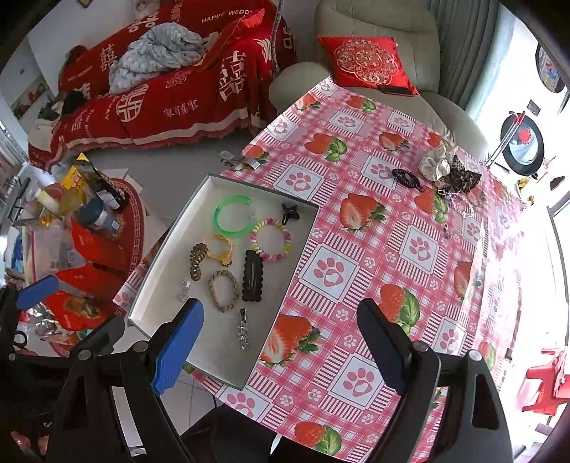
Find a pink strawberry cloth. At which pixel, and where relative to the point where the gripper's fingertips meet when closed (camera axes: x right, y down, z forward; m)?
(374, 249), offset (0.156, -0.025, 0.209)

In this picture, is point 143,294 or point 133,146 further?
point 133,146

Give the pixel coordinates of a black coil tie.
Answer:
[405, 178]

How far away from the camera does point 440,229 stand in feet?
1.137

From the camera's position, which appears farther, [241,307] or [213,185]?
[213,185]

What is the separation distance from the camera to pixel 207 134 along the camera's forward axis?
1.077 meters

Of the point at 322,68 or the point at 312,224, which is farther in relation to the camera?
the point at 322,68

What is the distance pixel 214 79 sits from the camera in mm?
807

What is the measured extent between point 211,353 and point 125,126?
1451 millimetres

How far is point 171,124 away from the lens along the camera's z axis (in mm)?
1012

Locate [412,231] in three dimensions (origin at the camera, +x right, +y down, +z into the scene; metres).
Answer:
(0.244, -0.021, 0.348)

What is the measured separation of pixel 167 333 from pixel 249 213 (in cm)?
29.8

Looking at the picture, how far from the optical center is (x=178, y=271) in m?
0.334

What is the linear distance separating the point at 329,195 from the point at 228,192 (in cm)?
18.3

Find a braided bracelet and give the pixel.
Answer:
[223, 290]

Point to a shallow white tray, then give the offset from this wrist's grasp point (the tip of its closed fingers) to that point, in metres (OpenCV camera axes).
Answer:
(160, 271), offset (-0.201, 0.011, 0.200)

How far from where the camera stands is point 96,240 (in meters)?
0.467

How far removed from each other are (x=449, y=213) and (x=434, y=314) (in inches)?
8.70

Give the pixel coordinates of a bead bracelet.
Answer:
(271, 239)

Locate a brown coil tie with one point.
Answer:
(197, 261)

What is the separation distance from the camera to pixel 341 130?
46.1 cm

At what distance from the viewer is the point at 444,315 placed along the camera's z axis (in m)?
0.282

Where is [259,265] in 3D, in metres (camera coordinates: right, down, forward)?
(-0.029, 0.034, 0.327)
